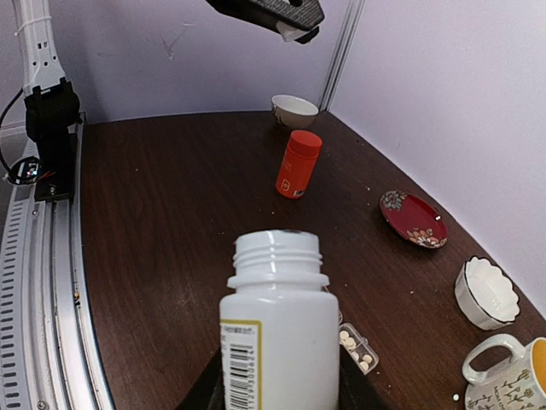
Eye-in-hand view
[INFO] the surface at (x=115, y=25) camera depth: 47 centimeters
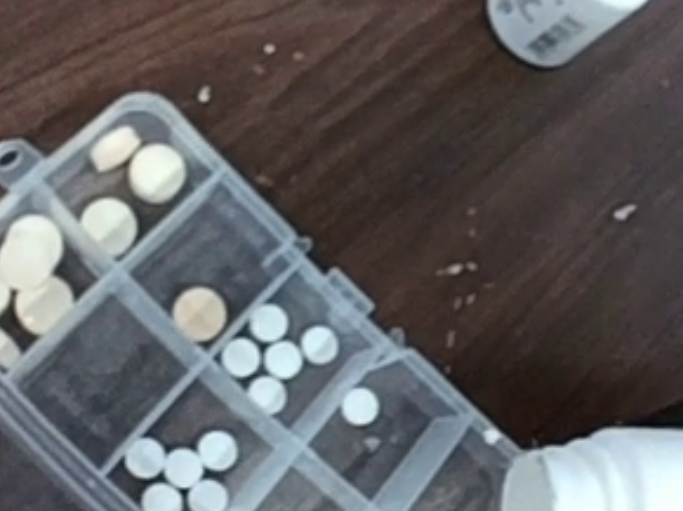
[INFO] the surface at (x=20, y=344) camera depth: 15 centimeters
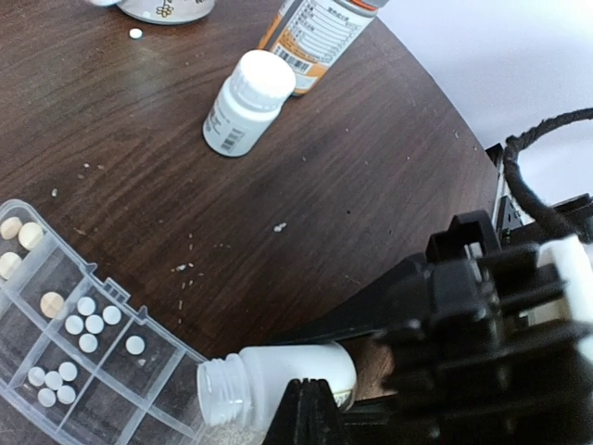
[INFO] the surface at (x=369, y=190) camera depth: 23 centimeters
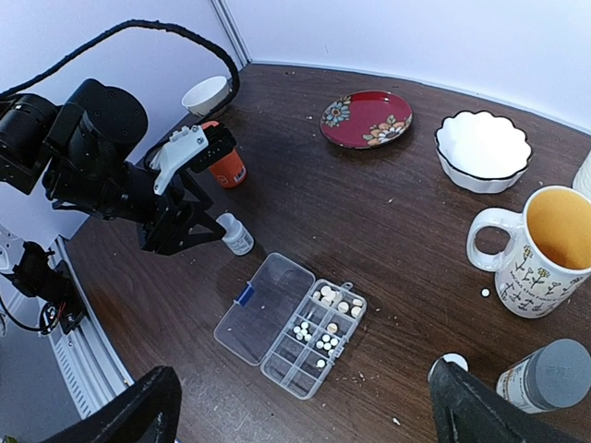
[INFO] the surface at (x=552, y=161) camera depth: 36 centimeters
